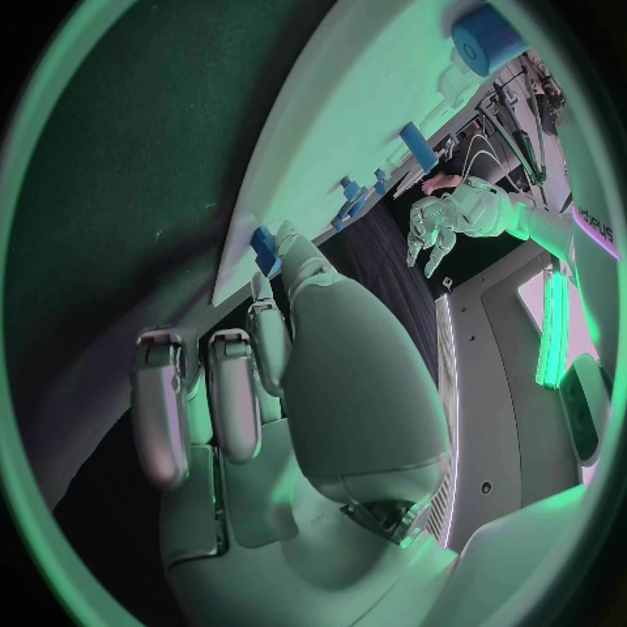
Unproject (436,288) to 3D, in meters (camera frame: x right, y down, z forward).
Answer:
(2.172, -0.339, 2.509)

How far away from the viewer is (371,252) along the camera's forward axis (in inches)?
52.63

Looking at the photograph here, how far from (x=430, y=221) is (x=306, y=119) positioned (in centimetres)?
38.2

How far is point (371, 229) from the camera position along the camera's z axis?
152.4 centimetres

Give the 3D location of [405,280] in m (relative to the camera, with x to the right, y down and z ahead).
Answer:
(1.039, -0.282, 1.710)

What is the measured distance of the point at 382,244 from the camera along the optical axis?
156.6 centimetres

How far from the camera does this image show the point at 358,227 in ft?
4.350

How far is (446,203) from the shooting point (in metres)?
0.296

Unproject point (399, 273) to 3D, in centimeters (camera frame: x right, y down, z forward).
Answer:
(91.6, -31.9, 163.1)

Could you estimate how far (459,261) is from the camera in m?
2.277

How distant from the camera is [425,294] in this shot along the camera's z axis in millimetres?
2152

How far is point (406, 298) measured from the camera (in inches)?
62.01

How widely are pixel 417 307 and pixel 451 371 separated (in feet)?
2.355

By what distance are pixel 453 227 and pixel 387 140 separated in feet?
1.021

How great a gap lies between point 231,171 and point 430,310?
268.7cm

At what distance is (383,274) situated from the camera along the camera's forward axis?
1.355 meters
